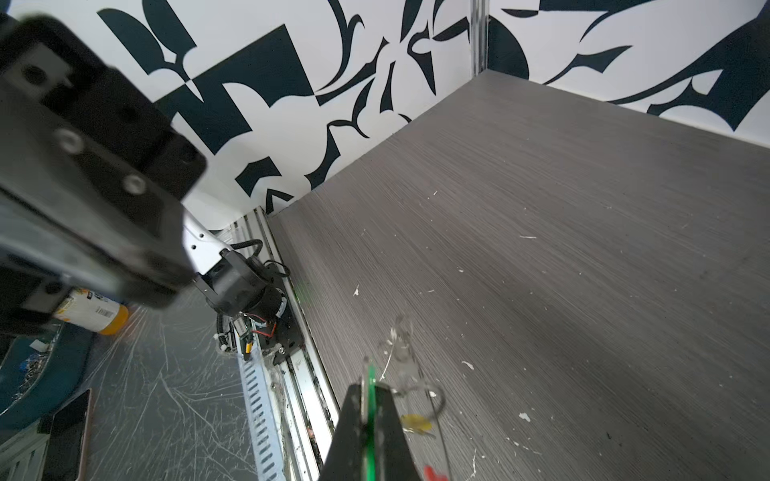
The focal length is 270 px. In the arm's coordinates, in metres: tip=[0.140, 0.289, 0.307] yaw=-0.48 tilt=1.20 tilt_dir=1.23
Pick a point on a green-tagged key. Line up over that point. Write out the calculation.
Green-tagged key: pixel (369, 387)
Going straight down, the gripper lands at: (364, 397)
Gap right in the picture ~ 0.004 m
Gap up in the picture ~ 0.002 m
Picture right, in the arm's axes = (cos(yaw), sin(yaw)) = (cos(-0.48), sin(-0.48)) = (0.887, -0.462)
Picture up, in the arm's axes = (-sin(yaw), cos(yaw)) = (0.462, 0.887)
Move = gap right * picture right + gap up * picture up = 0.004 * (0.887, -0.462) + 0.002 * (0.462, 0.887) = (0.004, 0.000) m
New position = tip + move = (0.140, 0.289) + (0.004, 0.000) = (0.144, 0.289) m
Distance to move = sqrt(0.004**2 + 0.000**2) = 0.004 m
Already lined up (within 0.02 m)? 0.004 < 0.02, so yes
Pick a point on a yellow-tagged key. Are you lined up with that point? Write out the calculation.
Yellow-tagged key: pixel (416, 423)
Going straight down, the gripper lands at: (364, 397)
Gap right in the picture ~ -0.035 m (as if seen from straight overhead; perspective puts the point's pixel right of the landing spot)
Gap up in the picture ~ 0.037 m (as if seen from straight overhead; perspective puts the point's pixel below the landing spot)
Picture right, in the arm's axes = (cos(yaw), sin(yaw)) = (cos(-0.48), sin(-0.48)) = (0.887, -0.462)
Picture up, in the arm's axes = (-sin(yaw), cos(yaw)) = (0.462, 0.887)
Move = gap right * picture right + gap up * picture up = -0.035 * (0.887, -0.462) + 0.037 * (0.462, 0.887) = (-0.014, 0.049) m
New position = tip + move = (0.140, 0.289) + (-0.014, 0.049) = (0.126, 0.338) m
Distance to move = sqrt((-0.014)**2 + 0.049**2) = 0.051 m
Lined up (within 0.02 m)? 0.051 >= 0.02, so no
